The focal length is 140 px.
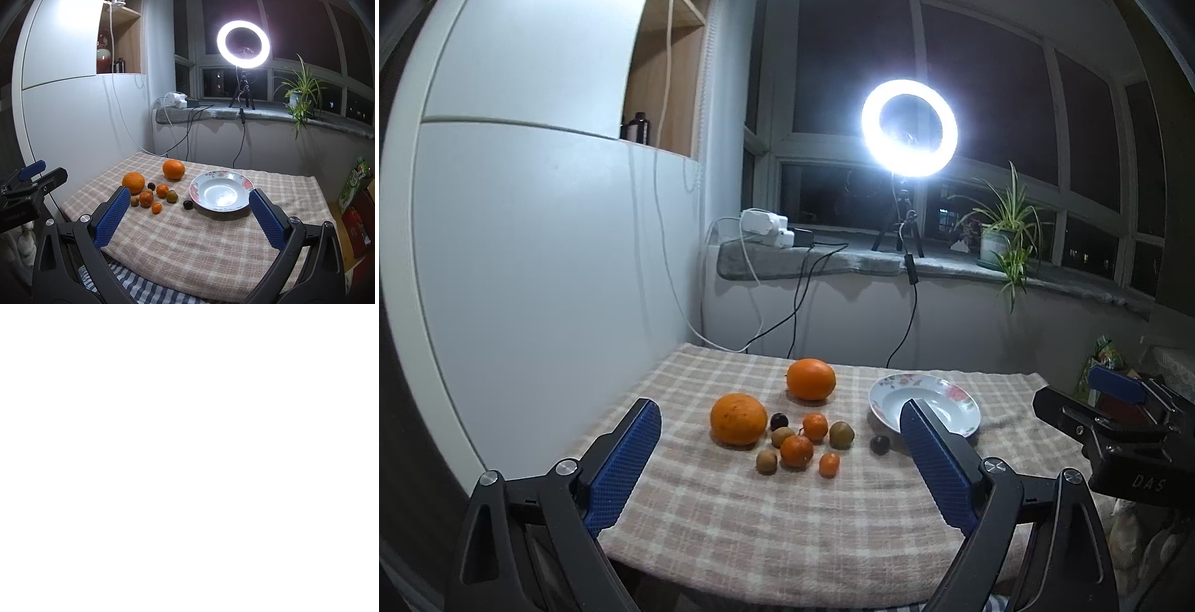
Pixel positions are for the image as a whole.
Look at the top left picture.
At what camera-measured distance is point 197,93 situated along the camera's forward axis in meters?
1.343

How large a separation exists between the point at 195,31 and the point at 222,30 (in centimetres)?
83.9

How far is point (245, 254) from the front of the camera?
0.693ft

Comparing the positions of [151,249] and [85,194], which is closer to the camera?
[151,249]

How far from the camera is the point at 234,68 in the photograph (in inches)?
45.48

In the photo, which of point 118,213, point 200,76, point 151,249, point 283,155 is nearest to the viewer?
point 118,213

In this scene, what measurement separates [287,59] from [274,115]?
94.0cm

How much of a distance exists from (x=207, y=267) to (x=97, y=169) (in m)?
0.517

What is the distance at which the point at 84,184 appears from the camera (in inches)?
17.23

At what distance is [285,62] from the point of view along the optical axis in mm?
906

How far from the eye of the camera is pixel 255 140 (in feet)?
1.955

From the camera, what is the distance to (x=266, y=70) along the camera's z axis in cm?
102.3

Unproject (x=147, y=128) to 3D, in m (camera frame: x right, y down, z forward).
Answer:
(-0.226, -0.107, 0.772)

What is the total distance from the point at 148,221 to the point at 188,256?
0.134 meters

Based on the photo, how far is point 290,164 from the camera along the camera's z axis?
1.827 feet

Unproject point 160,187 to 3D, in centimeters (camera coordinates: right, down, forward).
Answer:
(-8.1, 11.0, 39.4)

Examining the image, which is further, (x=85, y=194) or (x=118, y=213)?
(x=85, y=194)
